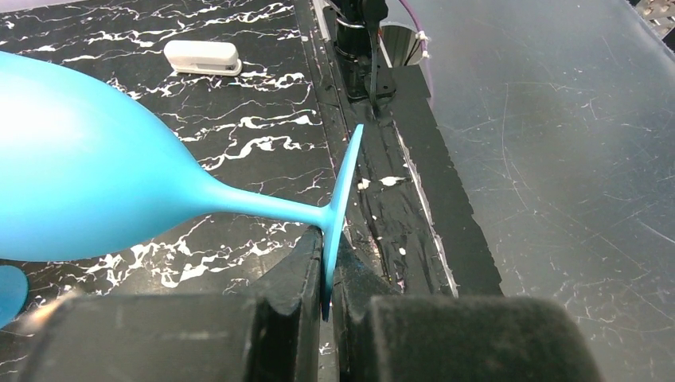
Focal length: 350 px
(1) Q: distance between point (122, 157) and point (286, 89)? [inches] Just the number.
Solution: 16.0
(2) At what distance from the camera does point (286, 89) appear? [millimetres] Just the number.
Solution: 495
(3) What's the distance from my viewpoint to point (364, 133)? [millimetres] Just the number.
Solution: 462
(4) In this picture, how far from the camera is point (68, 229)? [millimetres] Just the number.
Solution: 112
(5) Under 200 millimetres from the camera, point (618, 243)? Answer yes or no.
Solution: no
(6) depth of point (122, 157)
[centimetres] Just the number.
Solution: 11.4
